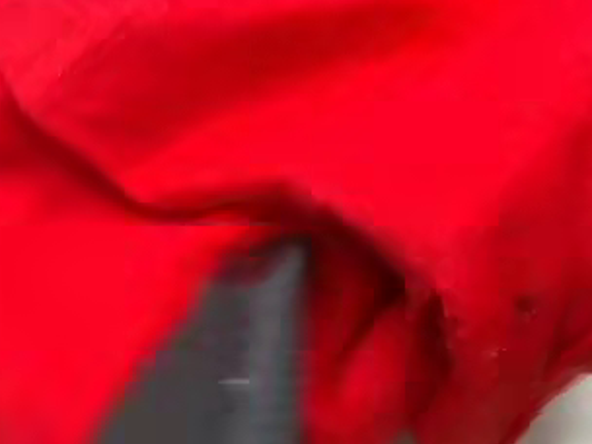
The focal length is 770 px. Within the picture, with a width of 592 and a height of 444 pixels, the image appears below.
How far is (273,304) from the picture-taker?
0.245 ft

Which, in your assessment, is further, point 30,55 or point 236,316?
point 30,55

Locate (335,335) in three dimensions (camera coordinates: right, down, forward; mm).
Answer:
(5, 13, 88)

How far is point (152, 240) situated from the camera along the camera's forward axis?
9.8cm

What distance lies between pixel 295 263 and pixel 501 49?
4.0cm

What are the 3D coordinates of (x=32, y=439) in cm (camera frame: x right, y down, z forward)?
(-2.8, 2.3, 8.7)

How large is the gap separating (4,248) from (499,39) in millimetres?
69

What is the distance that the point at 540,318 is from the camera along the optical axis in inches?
3.38

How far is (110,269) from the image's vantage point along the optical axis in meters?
0.097

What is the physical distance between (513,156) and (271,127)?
32 mm

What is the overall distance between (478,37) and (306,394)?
0.051 m

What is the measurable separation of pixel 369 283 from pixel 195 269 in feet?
0.070

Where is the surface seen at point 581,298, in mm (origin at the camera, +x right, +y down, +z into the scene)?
(34, 9, 88)

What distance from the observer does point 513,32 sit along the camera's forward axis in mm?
97

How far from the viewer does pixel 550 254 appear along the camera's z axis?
0.086m

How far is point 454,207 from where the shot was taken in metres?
0.082

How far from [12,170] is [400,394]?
6.0 cm

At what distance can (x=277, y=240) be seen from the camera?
0.090 meters

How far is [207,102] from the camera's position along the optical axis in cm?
10.1
